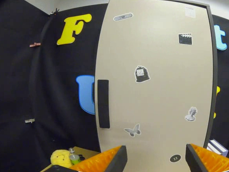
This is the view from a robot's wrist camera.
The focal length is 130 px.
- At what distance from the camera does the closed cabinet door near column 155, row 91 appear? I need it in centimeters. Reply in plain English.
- The distance between the lens and the closed cabinet door near column 155, row 91 is 29.5 centimeters.
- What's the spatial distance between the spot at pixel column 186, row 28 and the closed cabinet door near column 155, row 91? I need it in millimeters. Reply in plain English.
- A straight line from the spot at pixel column 186, row 28 to the closed cabinet door near column 155, row 91 would be 219 millimeters long.
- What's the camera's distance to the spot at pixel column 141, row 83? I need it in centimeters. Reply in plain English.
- Along the camera's viewing axis, the spot at pixel column 141, row 83 is 29.9 centimeters out.
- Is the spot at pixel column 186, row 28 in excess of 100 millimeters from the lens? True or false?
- true
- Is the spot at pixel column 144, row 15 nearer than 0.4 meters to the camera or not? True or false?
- true
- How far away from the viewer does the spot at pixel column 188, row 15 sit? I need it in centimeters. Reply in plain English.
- The camera sees the spot at pixel column 188, row 15 at a depth of 27.1 centimeters.
